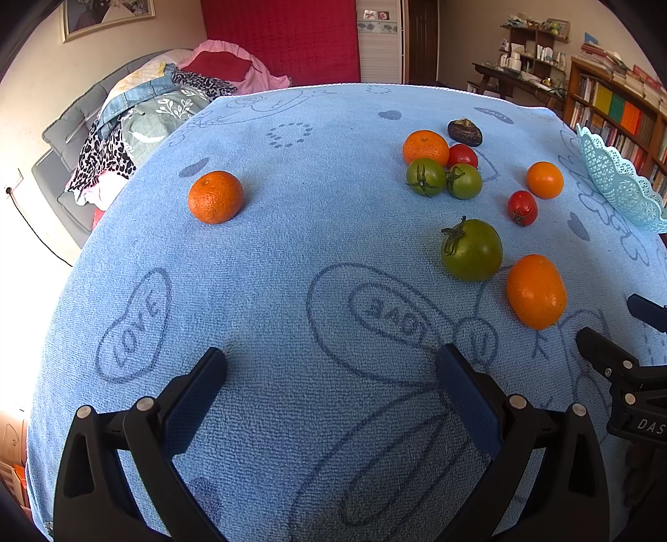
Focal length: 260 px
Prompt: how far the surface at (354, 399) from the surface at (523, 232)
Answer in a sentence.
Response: The surface at (523, 232) lies at a distance from the surface at (354, 399) of about 167 millimetres.

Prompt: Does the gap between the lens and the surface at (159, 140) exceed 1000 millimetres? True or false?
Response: False

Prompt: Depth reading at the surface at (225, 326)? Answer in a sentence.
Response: The z-distance from the camera to the surface at (225, 326) is 120 millimetres.

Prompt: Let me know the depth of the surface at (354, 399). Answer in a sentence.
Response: The z-distance from the camera to the surface at (354, 399) is 99 millimetres.

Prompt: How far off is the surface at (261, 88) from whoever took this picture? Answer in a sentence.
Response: The range from the camera to the surface at (261, 88) is 1273 millimetres.

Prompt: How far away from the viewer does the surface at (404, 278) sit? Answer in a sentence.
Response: In this image, the depth of the surface at (404, 278) is roughly 135 millimetres.

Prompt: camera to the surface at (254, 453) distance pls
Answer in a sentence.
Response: The distance from the camera to the surface at (254, 453) is 84 millimetres.

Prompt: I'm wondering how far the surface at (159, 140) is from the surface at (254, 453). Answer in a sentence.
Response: The real-world distance between the surface at (254, 453) and the surface at (159, 140) is approximately 941 millimetres.

